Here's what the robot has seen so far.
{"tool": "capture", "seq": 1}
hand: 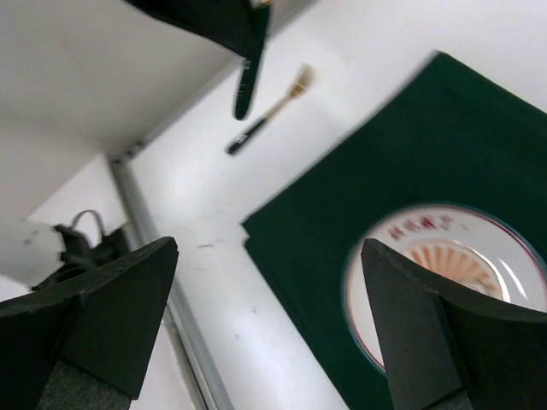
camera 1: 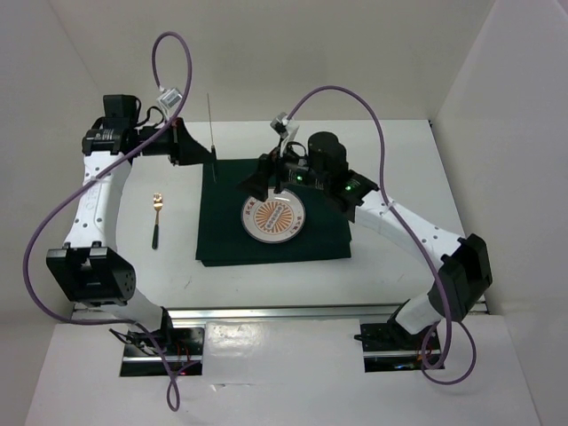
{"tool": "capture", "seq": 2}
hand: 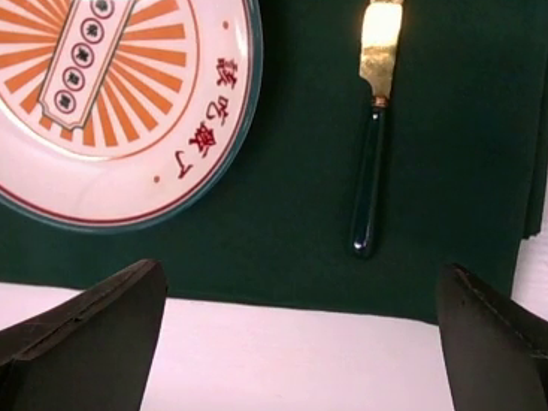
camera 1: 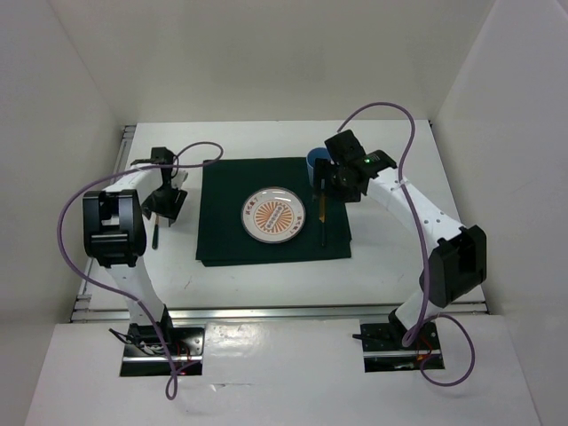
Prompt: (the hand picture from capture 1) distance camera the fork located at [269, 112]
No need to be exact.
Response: 56 centimeters

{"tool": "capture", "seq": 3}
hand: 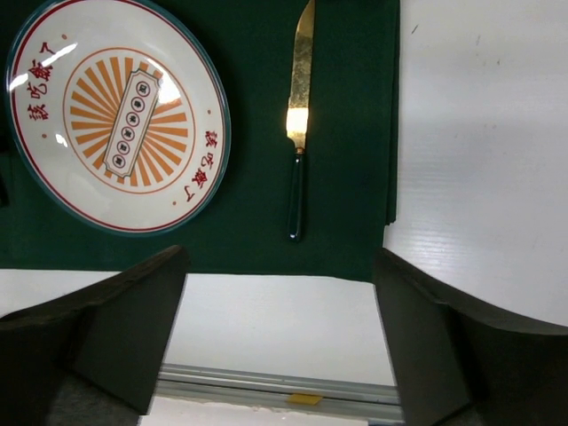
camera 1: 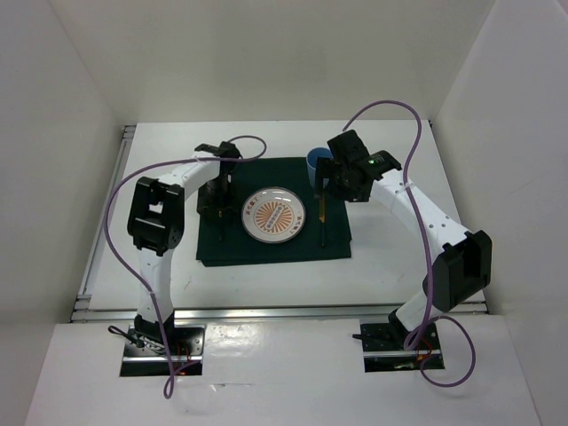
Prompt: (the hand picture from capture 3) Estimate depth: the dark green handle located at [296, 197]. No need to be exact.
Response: 31 centimeters

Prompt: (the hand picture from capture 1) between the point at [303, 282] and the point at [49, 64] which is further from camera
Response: The point at [49, 64]

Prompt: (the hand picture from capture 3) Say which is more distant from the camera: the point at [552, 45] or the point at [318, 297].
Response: The point at [318, 297]

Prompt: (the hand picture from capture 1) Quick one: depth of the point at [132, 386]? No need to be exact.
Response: 11 centimeters

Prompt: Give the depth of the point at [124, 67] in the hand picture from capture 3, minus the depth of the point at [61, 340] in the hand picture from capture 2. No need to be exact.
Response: 19 centimeters

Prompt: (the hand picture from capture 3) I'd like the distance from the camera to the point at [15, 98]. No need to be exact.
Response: 29 centimeters

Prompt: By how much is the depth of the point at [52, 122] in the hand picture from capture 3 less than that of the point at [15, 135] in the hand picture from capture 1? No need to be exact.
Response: 26 centimeters

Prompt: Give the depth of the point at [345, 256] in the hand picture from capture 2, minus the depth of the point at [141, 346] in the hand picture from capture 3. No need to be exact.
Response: 21 centimeters

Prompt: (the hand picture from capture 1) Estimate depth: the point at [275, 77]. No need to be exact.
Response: 58 centimeters

